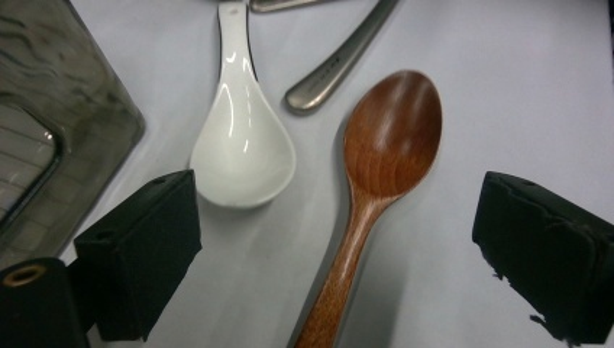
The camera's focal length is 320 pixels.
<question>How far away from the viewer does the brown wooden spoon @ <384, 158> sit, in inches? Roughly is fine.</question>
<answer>5 inches</answer>
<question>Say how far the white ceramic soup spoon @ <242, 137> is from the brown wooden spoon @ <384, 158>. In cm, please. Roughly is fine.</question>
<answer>6 centimeters</answer>
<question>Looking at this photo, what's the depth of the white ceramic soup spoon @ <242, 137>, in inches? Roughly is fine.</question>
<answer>5 inches</answer>
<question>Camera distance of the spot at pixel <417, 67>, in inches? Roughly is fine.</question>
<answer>7 inches</answer>
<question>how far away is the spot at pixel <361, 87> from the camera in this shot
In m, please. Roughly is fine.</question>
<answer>0.17 meters</answer>
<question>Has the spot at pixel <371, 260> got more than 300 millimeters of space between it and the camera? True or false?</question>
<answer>False</answer>
